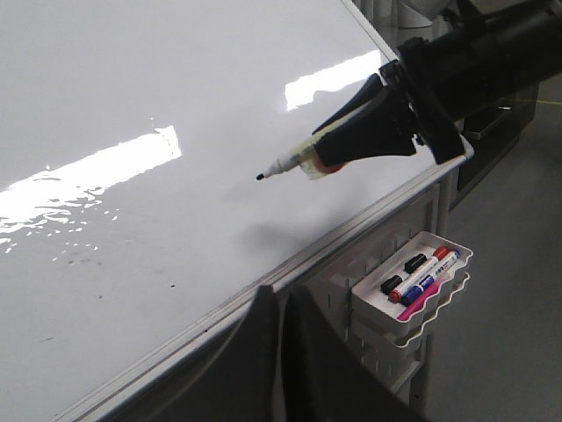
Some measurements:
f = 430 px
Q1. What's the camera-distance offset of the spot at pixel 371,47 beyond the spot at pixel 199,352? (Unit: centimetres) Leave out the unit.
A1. 28.8

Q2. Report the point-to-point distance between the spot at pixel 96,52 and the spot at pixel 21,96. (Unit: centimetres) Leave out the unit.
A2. 8.2

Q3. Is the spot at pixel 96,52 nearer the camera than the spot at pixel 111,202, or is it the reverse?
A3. spot at pixel 111,202

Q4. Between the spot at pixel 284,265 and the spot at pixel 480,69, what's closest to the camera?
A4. spot at pixel 480,69

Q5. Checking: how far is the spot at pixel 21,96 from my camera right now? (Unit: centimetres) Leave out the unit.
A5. 35.2

